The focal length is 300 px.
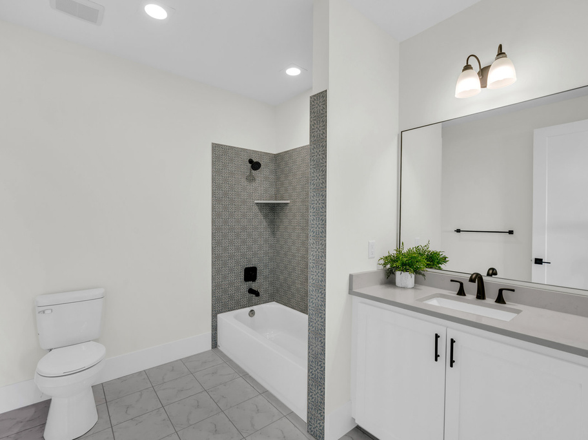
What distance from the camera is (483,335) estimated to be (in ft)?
4.28

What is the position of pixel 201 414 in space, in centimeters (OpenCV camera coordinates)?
(-63, 132, 205)

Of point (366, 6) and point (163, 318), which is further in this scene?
point (163, 318)

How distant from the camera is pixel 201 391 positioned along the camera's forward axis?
2.32m

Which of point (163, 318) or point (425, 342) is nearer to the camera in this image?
point (425, 342)

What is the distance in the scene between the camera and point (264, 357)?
2368mm

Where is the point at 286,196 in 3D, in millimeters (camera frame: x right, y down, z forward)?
(-77, -257, 3320)

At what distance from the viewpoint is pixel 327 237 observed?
1779 mm

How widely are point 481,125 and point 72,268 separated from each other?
3.01 m

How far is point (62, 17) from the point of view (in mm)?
2020

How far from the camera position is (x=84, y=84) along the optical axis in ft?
7.69

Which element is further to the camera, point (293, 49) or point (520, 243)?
point (293, 49)

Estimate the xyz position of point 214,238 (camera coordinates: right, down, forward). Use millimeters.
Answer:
(-799, 189, 3041)

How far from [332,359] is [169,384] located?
145 cm

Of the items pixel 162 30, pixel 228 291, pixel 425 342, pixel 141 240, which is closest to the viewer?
pixel 425 342

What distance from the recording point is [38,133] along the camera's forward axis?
2.17m

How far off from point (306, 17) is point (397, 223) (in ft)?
5.12

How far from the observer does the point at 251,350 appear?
251 cm

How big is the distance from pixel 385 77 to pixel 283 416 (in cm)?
247

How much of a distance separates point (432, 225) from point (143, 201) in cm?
234

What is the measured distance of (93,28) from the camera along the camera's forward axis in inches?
83.8

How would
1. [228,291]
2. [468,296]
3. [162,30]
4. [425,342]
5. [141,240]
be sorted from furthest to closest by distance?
[228,291] → [141,240] → [162,30] → [468,296] → [425,342]

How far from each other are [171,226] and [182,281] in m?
0.53
